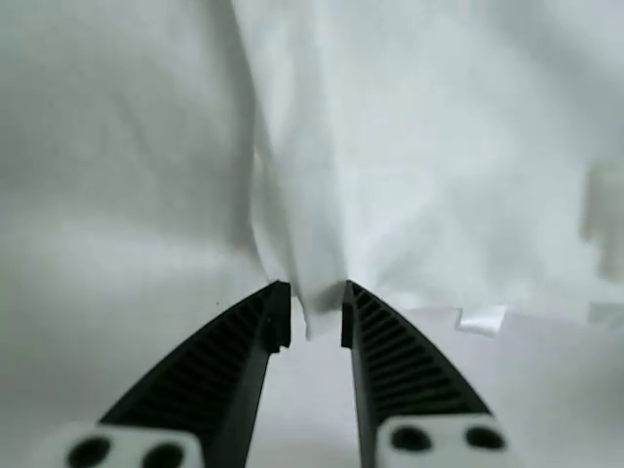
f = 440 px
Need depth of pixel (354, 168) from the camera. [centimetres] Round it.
Close to 13 cm.

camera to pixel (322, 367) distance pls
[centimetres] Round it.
Approximately 17 cm.

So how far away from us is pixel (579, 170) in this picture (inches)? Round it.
I'd estimate 5 in.

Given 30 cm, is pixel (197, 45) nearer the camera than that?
Yes.

